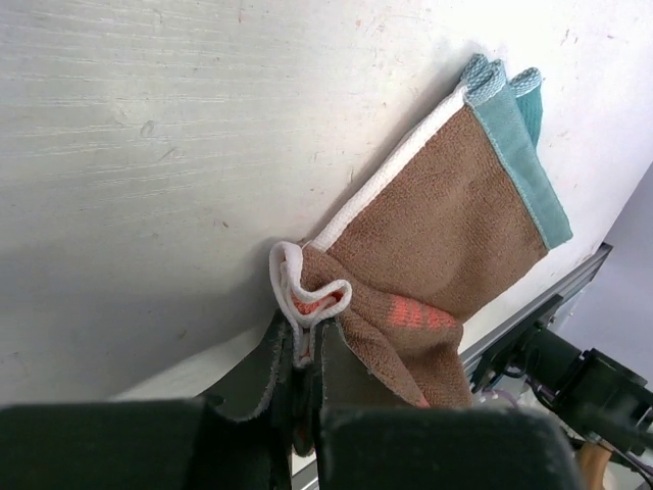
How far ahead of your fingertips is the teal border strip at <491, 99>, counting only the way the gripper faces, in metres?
0.059 m.
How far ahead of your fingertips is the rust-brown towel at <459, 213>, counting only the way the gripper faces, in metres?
0.046 m.
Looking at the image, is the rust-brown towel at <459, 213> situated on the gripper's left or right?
Right.
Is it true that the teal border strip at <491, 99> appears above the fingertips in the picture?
Yes.
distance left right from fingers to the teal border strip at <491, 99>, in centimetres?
6.8 cm right.
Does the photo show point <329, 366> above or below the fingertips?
Below.
